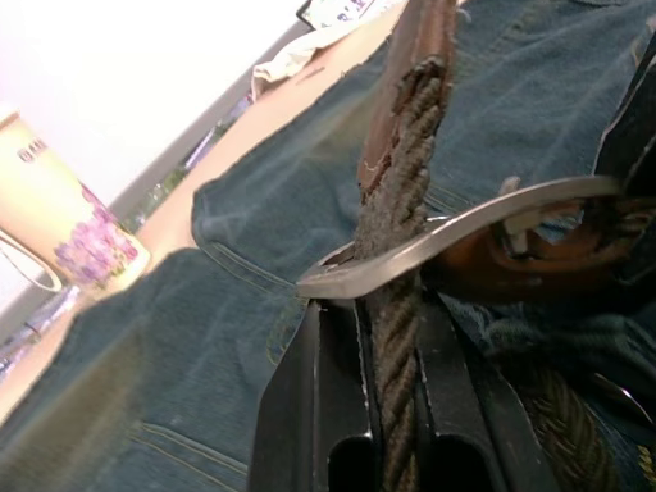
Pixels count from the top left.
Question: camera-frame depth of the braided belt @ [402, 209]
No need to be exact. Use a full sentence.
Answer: The photo places the braided belt @ [402, 209] at a depth of 68 millimeters.

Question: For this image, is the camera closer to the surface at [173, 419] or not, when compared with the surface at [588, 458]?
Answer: No.

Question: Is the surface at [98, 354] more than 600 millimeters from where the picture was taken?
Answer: No.

